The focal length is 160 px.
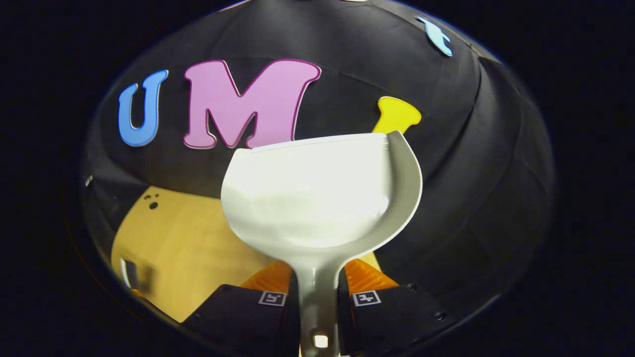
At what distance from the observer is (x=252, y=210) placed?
16.3 centimetres

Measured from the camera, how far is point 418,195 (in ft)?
0.386

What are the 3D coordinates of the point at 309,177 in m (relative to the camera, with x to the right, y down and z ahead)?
(-0.010, -0.006, 0.173)

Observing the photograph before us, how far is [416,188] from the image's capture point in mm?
124

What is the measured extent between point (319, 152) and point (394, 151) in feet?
0.282

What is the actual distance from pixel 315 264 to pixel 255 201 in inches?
4.19

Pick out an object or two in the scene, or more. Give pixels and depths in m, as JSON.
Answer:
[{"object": "dustpan", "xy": [317, 198], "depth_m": 0.164}]

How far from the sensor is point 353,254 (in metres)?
0.107

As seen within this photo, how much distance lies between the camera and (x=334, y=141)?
0.584 ft

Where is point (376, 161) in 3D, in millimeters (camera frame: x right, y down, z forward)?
(64, -26, 167)

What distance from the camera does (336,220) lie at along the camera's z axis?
152 millimetres

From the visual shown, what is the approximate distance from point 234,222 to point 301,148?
11.8 cm

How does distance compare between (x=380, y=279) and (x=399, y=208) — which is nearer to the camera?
(x=380, y=279)

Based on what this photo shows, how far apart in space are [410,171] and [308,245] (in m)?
0.130

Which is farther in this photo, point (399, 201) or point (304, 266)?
point (399, 201)

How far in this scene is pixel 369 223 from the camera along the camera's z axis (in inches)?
5.72

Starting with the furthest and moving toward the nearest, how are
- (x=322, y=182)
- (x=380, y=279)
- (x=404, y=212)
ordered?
(x=322, y=182) → (x=404, y=212) → (x=380, y=279)

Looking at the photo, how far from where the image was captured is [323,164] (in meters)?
0.174
